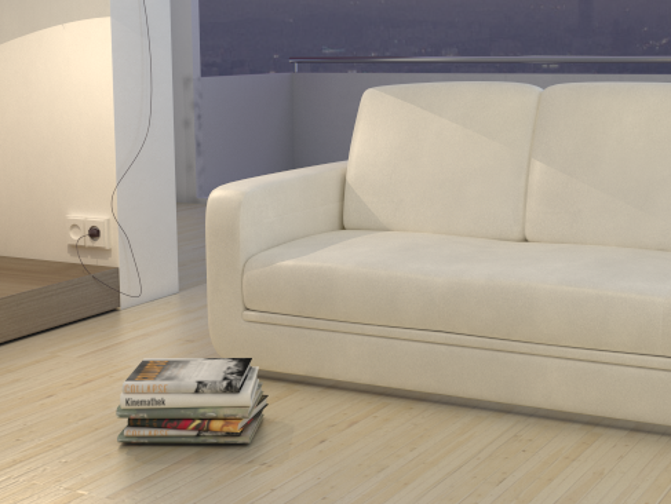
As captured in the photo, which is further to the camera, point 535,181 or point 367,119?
point 367,119

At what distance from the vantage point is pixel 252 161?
318 inches

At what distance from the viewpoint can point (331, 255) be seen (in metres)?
3.54

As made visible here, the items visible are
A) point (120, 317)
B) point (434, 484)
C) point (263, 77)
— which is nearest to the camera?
point (434, 484)

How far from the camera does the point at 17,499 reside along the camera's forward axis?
276 cm

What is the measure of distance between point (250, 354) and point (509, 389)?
822 mm

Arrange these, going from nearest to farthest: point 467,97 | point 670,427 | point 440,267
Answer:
point 670,427 → point 440,267 → point 467,97

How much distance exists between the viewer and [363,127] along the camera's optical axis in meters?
4.06

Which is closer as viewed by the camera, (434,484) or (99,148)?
(434,484)

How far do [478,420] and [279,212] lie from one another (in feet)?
3.15

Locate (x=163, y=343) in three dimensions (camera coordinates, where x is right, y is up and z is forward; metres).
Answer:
(-0.57, -0.30, 4.11)

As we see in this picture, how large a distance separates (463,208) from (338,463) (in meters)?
1.16

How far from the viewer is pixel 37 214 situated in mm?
4769

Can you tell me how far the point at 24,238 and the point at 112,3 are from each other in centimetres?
101

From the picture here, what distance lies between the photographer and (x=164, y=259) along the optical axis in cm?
483

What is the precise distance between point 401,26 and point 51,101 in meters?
6.77

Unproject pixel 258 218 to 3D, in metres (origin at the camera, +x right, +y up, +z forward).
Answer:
(-0.23, 0.10, 3.67)

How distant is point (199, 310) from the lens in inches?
181

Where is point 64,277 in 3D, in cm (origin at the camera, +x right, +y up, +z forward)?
(-97, -9, 443)

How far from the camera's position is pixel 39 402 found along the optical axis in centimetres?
348

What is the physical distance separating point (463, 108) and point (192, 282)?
1.70m

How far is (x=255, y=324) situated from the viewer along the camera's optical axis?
143 inches
